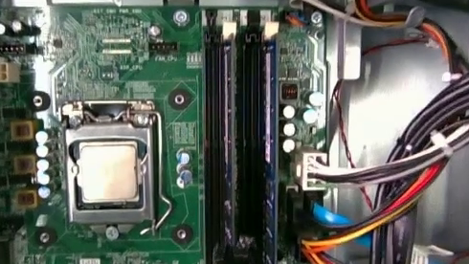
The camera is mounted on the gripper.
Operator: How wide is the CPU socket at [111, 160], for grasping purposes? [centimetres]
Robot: ~4.8 cm.
